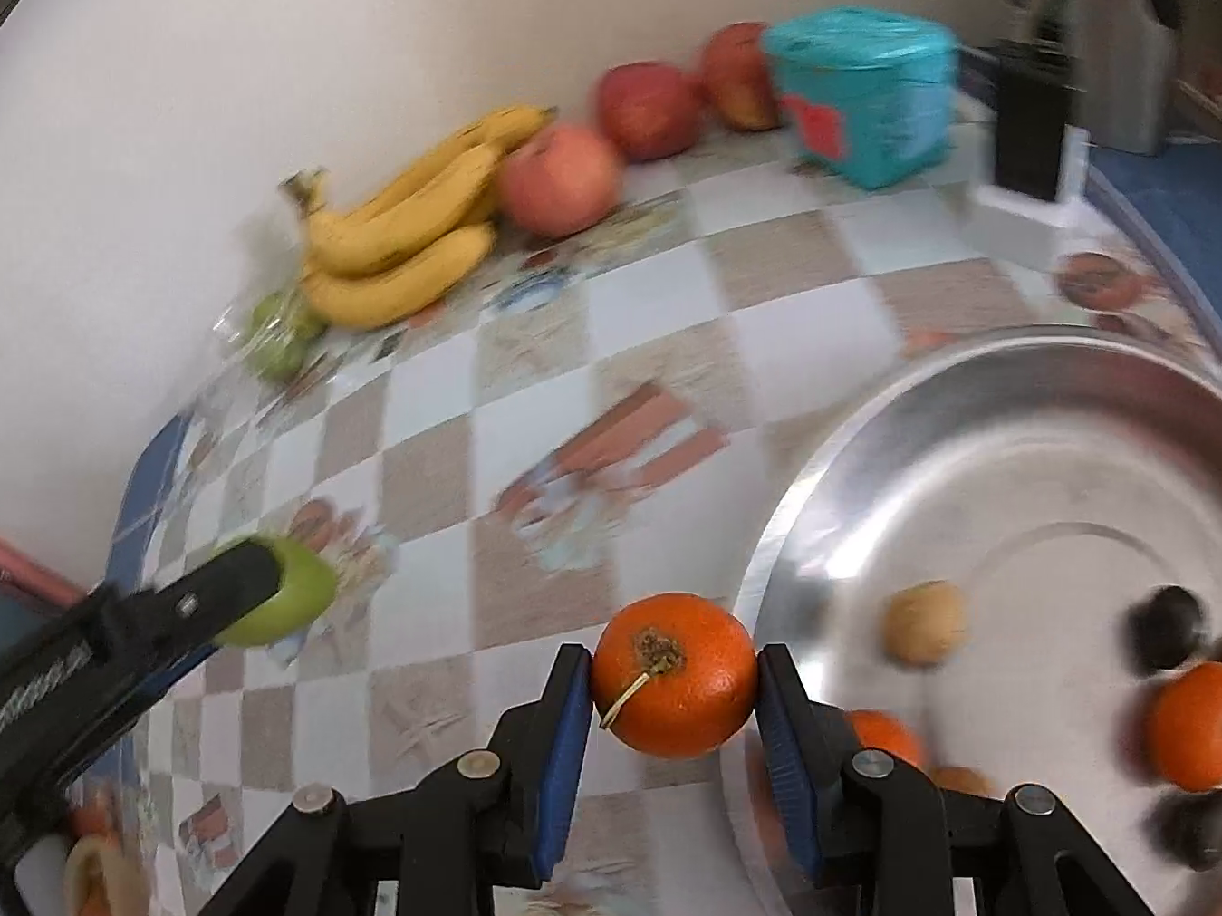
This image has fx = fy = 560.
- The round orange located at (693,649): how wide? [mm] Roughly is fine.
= 34
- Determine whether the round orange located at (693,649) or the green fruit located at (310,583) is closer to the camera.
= round orange
